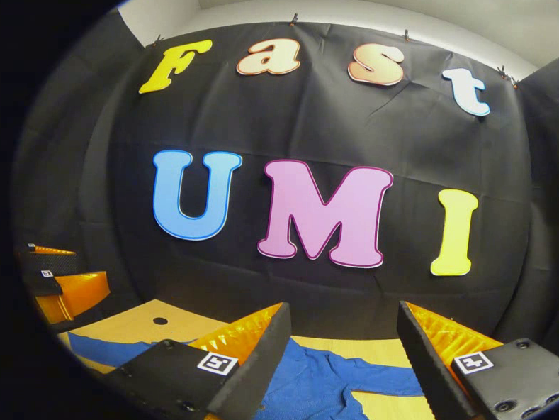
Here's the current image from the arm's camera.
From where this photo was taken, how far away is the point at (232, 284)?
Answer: Estimated at 0.668 m.
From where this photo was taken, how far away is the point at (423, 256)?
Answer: Estimated at 0.534 m.
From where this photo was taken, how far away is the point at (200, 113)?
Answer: Estimated at 0.677 m.
